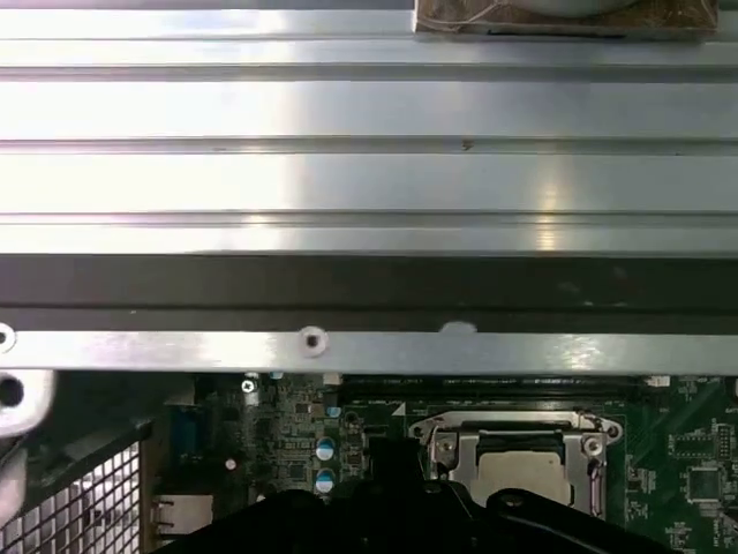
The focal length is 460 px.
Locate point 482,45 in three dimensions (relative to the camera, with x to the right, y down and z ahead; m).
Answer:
(0.063, -0.128, 0.246)

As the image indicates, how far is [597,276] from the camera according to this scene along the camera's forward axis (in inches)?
2.81

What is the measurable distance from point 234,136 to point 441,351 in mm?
211

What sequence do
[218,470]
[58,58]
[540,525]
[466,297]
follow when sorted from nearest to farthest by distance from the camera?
1. [466,297]
2. [540,525]
3. [218,470]
4. [58,58]

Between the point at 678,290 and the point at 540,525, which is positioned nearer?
the point at 678,290

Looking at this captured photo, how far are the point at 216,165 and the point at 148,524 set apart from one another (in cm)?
17.3

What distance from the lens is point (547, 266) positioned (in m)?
0.072

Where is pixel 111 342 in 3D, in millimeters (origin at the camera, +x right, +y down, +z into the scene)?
(-41, 10, 72)

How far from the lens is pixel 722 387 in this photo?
22.0 cm

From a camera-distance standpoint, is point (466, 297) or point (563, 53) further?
point (563, 53)

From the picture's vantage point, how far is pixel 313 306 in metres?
0.072

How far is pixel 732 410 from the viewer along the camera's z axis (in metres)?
0.220

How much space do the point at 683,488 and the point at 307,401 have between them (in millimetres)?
187

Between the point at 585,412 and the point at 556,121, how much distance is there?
15.2 cm

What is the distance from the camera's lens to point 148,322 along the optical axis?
0.236 feet

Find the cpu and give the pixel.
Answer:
(526, 473)

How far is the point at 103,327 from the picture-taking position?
7.2cm

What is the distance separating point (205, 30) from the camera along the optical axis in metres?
0.245
